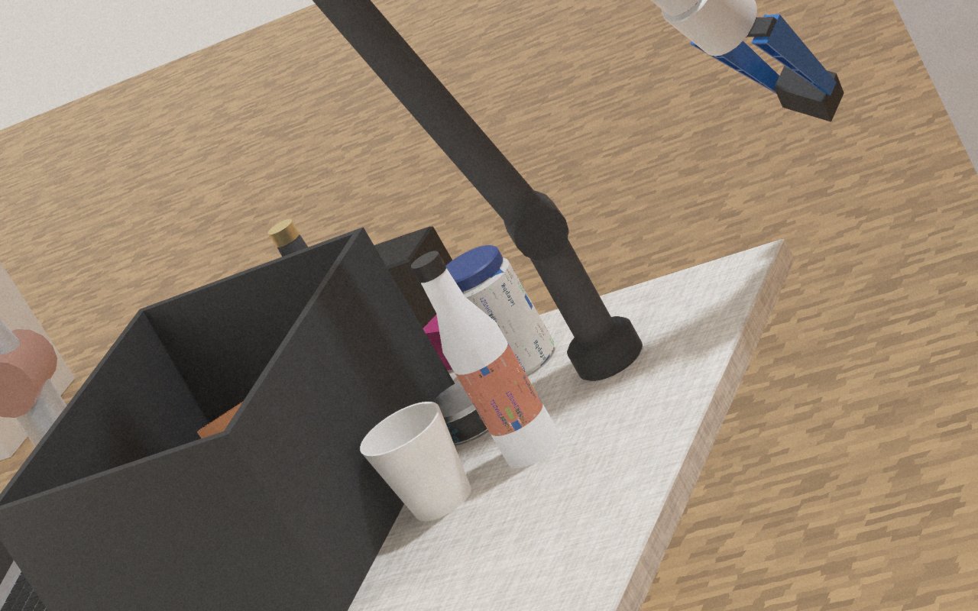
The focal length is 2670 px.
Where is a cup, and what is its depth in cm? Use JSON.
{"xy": [419, 460], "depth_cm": 260.5}
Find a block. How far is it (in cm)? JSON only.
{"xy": [807, 95], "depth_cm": 267.7}
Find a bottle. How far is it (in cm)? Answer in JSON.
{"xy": [487, 369], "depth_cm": 260.0}
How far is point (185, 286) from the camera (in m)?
6.161
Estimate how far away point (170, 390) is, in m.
2.928
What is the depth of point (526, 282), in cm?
511.9
